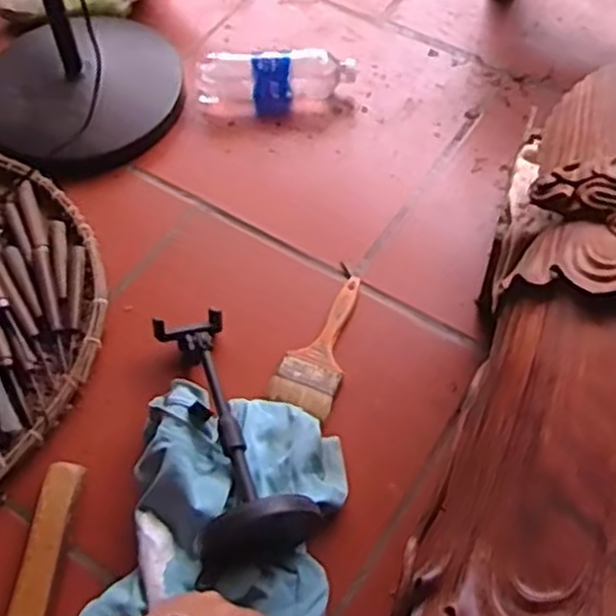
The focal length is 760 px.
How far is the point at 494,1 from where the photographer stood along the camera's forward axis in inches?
44.44

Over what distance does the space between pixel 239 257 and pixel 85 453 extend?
287 millimetres

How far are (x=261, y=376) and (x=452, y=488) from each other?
10.69 inches

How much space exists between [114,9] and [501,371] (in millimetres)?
800

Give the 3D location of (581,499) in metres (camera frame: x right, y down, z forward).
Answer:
(0.191, 0.134, 0.530)

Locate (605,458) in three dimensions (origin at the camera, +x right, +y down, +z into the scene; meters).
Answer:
(0.213, 0.108, 0.543)

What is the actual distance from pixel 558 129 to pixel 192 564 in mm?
522

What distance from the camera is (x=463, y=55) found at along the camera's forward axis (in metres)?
1.065

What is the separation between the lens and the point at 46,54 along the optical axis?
100.6 centimetres

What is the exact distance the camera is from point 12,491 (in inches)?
29.98

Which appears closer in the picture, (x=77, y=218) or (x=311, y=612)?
(x=311, y=612)

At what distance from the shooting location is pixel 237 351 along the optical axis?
83.1cm

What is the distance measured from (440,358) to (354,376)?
0.094 meters

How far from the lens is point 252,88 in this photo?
39.78 inches

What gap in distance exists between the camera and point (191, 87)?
3.427 feet

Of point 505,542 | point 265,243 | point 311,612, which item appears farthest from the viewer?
point 265,243

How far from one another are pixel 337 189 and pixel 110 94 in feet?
0.998

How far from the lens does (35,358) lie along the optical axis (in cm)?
82.9

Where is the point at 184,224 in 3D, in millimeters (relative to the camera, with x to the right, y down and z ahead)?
(-151, -103, 944)

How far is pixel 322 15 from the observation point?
111.4 centimetres

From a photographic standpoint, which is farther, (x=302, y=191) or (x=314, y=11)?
(x=314, y=11)

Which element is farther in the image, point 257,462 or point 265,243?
point 265,243

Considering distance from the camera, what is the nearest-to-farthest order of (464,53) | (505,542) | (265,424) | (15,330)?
(505,542)
(265,424)
(15,330)
(464,53)
